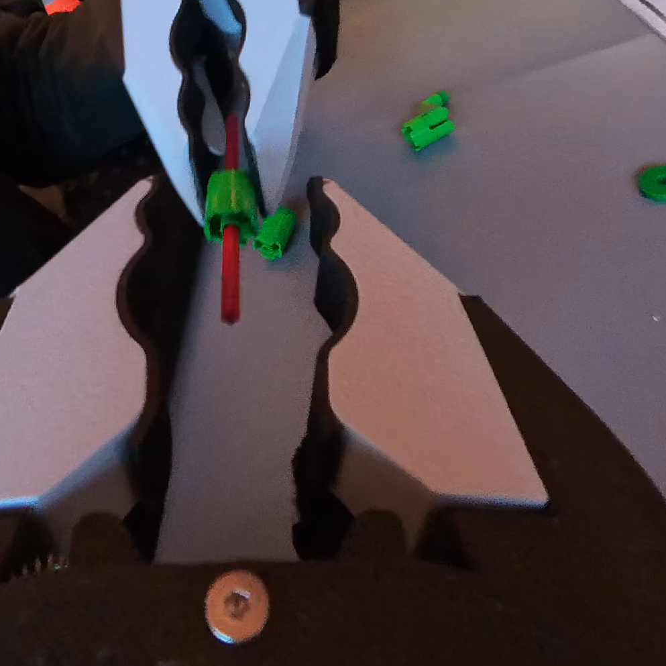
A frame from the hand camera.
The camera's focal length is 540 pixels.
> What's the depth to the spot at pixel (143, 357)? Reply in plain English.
Depth: 0.080 meters.
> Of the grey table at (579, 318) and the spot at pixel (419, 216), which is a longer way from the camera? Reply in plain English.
the spot at pixel (419, 216)
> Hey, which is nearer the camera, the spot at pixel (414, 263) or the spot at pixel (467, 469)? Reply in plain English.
The nearer one is the spot at pixel (467, 469).
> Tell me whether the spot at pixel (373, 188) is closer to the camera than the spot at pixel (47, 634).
No
